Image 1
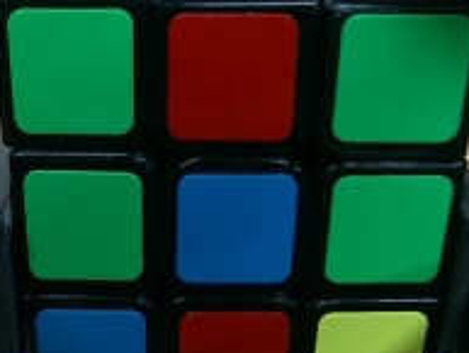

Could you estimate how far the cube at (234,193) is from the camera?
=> 0.072 m
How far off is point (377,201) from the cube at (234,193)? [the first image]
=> 0.019 m
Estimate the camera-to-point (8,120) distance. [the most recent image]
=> 0.067 m
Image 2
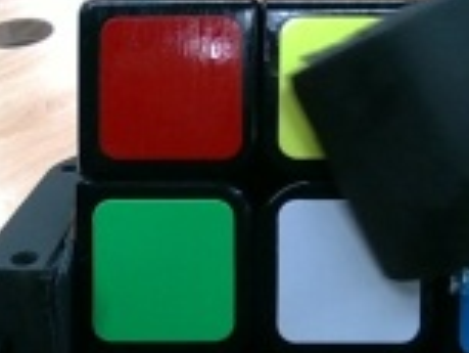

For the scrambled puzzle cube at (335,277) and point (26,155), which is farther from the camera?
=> point (26,155)
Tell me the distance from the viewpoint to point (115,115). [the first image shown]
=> 0.068 m
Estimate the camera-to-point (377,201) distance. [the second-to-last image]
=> 0.074 m
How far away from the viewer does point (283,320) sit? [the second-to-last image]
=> 0.079 m
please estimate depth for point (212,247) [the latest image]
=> 0.072 m
